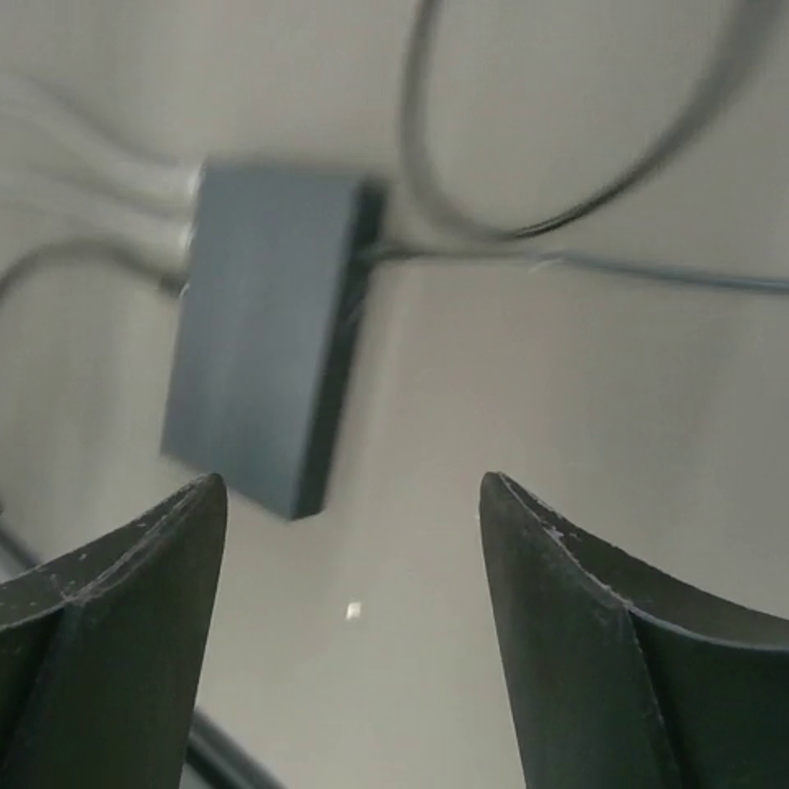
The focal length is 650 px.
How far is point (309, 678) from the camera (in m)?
0.33
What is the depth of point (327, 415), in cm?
30.0
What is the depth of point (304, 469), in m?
0.30
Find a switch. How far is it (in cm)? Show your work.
Location: (262, 380)
Endpoints: (241, 492), (298, 168)
Size in pixels = sqrt((298 - 241)**2 + (492 - 168)**2) = 329 px
Real size ~ 15.4 cm
Distance from the camera = focal length * real size / size in pixels = 650 * 15.4 / 329 = 30.4 cm
